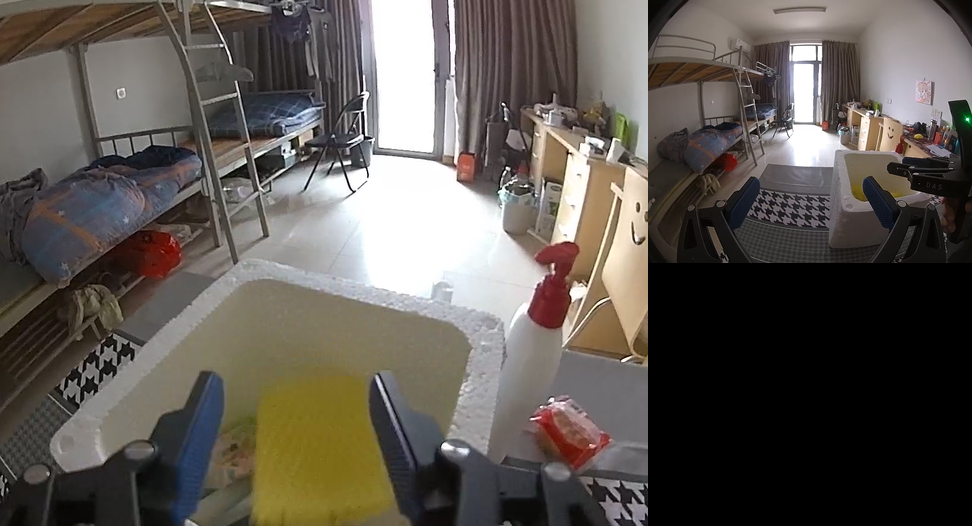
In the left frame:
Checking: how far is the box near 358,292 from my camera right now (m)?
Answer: 0.209 m.
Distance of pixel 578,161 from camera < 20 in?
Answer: No.
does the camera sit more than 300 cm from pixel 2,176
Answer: No.
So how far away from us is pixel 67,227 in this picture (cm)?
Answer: 100.9 cm.
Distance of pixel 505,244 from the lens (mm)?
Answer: 2092 mm.
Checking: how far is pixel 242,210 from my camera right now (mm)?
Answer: 2559 mm.
